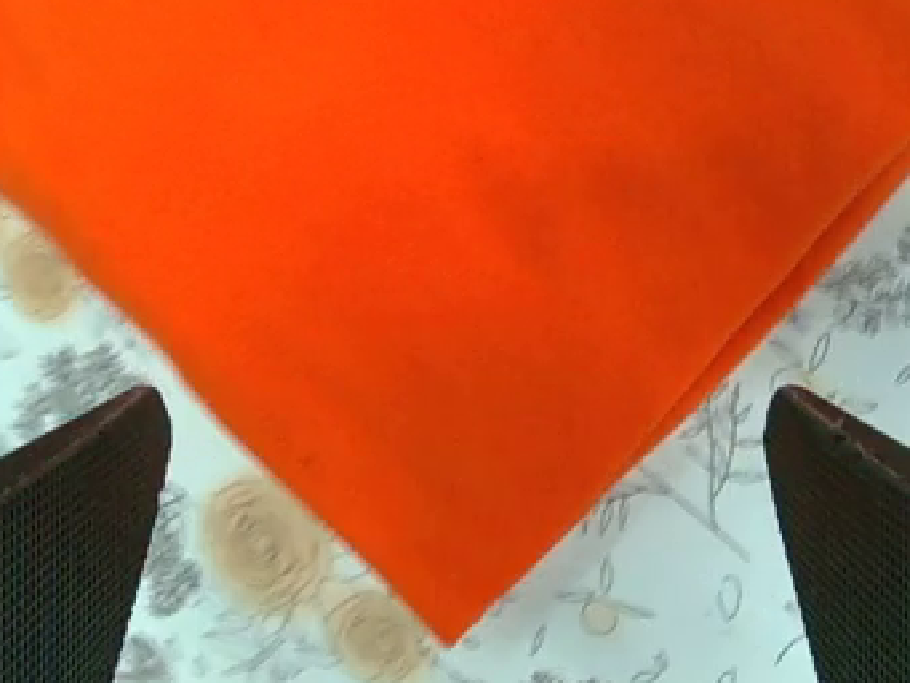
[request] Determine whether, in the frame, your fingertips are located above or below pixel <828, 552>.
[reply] above
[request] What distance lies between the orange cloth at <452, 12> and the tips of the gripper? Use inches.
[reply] 4.8 in
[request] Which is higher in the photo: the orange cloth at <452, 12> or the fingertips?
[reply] the orange cloth at <452, 12>
